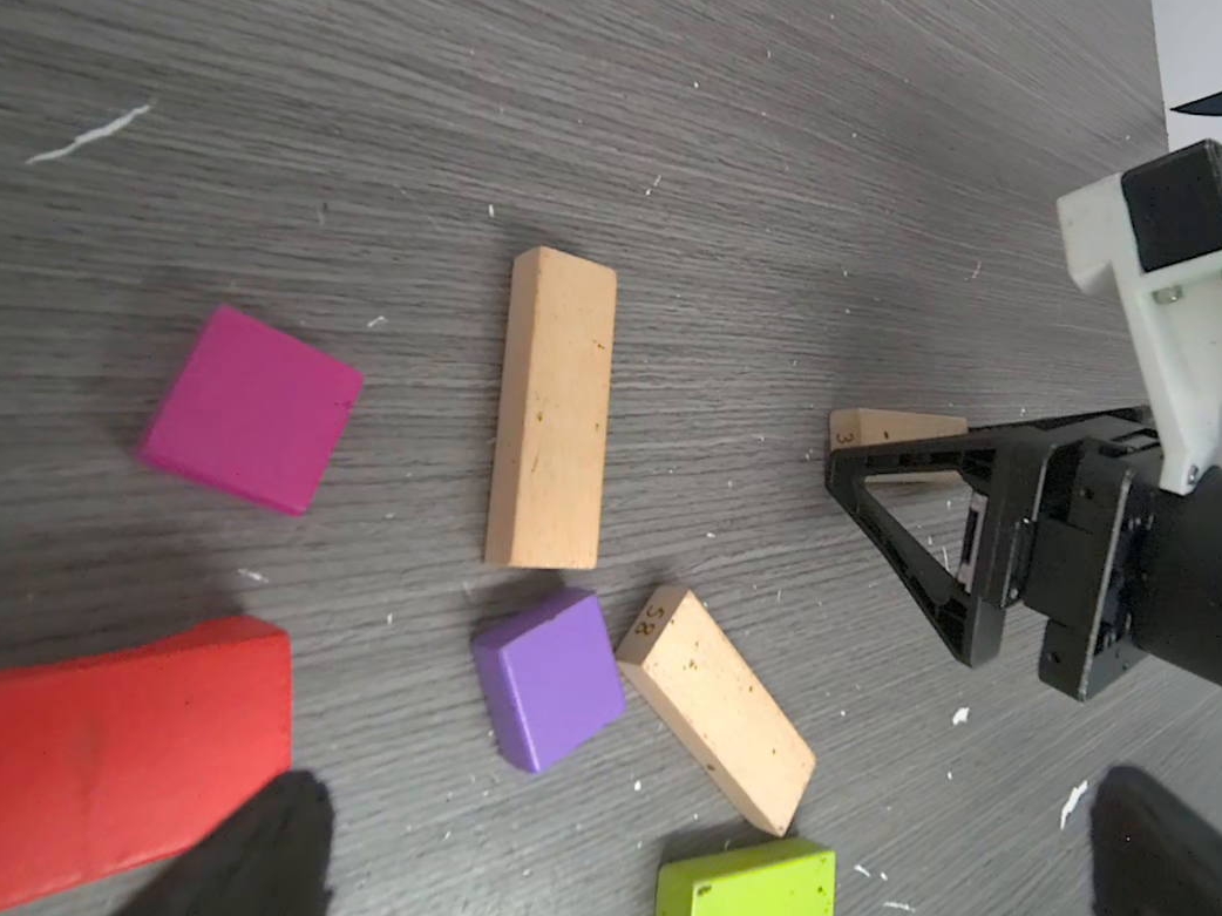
Query: Which is it for the lime green block near (746, 906) to reach the magenta cube near (245, 432): farther from the camera, or closer to it? Format: JSON
Result: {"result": "closer"}
Query: If the robot picked up the purple cube near (550, 680), would it need to carry it left or right to reach the lime green block near (746, 906)? Format: JSON
Result: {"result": "right"}
Query: If the gripper fingers can only open to 0.021 m, is the purple cube near (550, 680) too wide to fit between them? Format: JSON
Result: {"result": true}
Query: The purple cube near (550, 680) stays where it is. Does the magenta cube near (245, 432) need to be moved left or right to reach it? Format: JSON
Result: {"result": "right"}
Query: With respect to the picture, does the magenta cube near (245, 432) head down or up to reach the purple cube near (550, 680)? Format: JSON
Result: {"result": "down"}
Query: With respect to the picture, does the lime green block near (746, 906) head down or up to reach the purple cube near (550, 680)? Format: JSON
Result: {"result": "up"}
